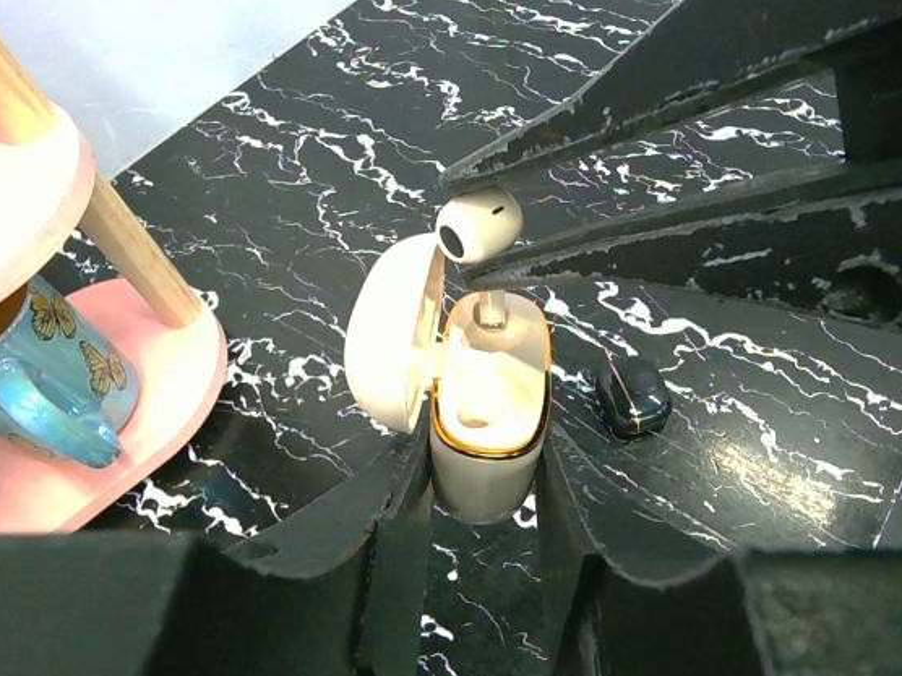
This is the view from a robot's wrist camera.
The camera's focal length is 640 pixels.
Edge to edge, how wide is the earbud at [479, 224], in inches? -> The earbud at [479, 224]: about 0.7 inches.
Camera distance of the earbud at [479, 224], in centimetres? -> Maybe 12.7 centimetres.
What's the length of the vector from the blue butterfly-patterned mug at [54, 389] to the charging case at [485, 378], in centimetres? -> ~32.8 centimetres
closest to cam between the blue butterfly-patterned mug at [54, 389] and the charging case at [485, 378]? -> The charging case, by the look of it.
